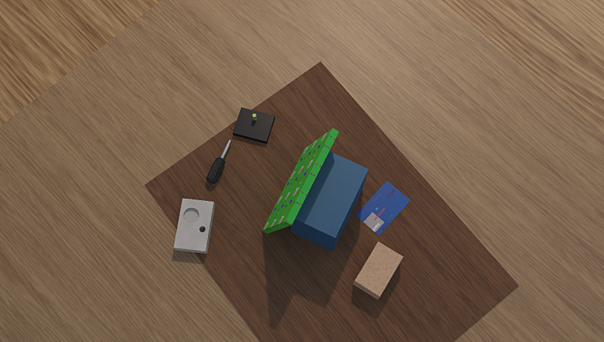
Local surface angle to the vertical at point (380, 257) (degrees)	90
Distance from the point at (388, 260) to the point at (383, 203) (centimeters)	11.3
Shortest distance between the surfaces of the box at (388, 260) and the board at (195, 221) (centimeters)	25.4
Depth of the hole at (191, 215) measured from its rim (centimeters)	0.5
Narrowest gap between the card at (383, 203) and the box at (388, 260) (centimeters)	2.0
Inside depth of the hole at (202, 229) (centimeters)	1.4
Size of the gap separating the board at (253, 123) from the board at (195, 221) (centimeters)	13.4
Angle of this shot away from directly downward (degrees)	19
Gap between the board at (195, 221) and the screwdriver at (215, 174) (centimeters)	3.5
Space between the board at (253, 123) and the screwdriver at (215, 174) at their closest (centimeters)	1.4
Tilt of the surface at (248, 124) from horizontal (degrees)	0
